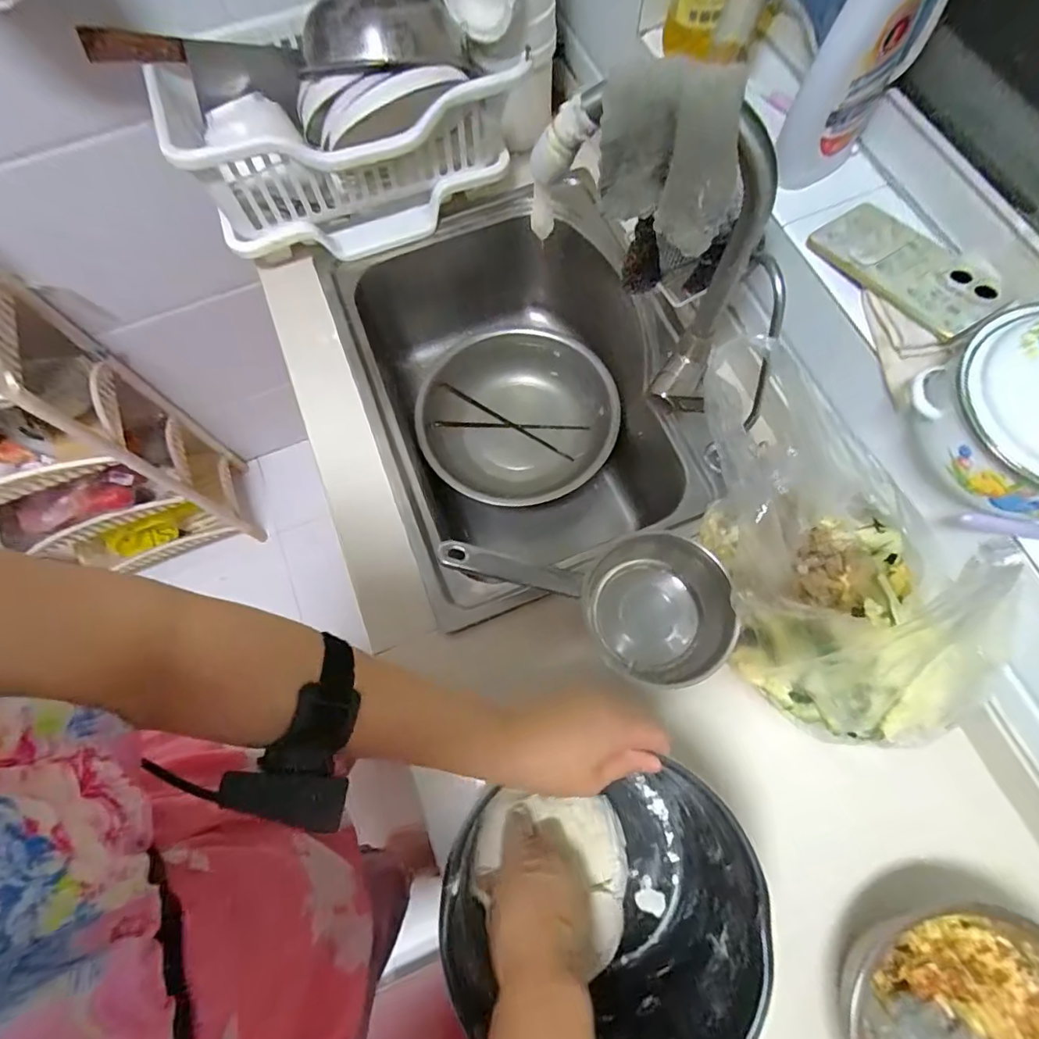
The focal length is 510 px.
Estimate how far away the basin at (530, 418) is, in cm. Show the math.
Edges: (413, 416), (621, 416)
Real span across the line of sight ≈ 34.0 cm
Span in pixels = 621 - 413 = 208 px
Depth = focal length · real span / span in pixels = 510 · 34.0 / 208 = 83.4 cm
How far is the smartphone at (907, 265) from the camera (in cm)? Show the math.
Edges: (836, 217), (986, 318)
Real span across the line of sight ≈ 16.9 cm
Span in pixels = √((986 - 836)² + (318 - 217)²) = 181 px
Depth = focal length · real span / span in pixels = 510 · 16.9 / 181 = 47.6 cm
